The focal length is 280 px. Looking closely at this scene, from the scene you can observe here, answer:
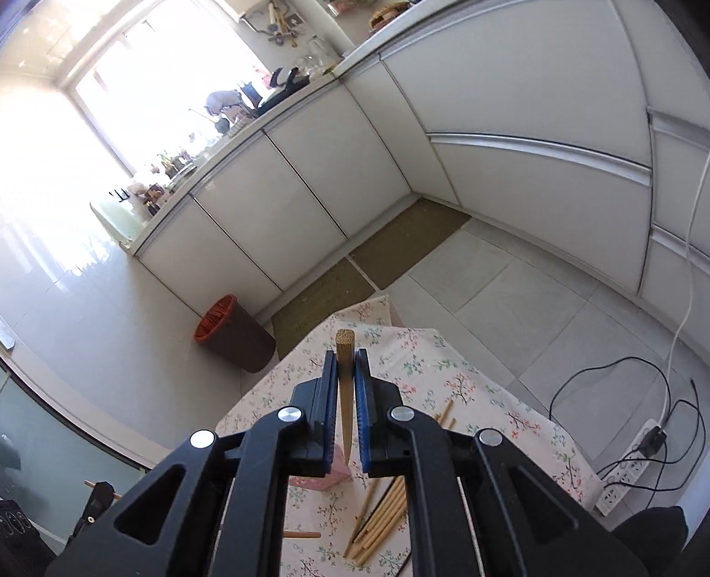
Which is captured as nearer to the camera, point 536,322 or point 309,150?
point 536,322

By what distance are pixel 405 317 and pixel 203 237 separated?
0.894 m

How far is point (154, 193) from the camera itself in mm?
1328

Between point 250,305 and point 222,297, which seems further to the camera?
point 250,305

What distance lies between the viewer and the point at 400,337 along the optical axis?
53.5 cm

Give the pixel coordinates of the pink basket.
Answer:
[321, 480]

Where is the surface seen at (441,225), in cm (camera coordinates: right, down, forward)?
(36.7, -26.6, 114.3)

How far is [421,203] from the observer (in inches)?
53.23

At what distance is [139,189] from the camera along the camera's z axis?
1.264 metres

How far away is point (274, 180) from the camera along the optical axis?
1.086 m

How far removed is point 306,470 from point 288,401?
0.556 m

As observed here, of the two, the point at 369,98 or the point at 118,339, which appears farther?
the point at 369,98

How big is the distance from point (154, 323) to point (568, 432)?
1.337 meters

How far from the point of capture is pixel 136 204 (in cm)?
121.4

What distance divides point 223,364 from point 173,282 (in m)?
0.452

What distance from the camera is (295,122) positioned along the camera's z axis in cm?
100.0

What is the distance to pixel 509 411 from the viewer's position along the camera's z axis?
1.085 ft

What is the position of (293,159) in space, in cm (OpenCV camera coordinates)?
(-25.5, -54.1, 107.1)
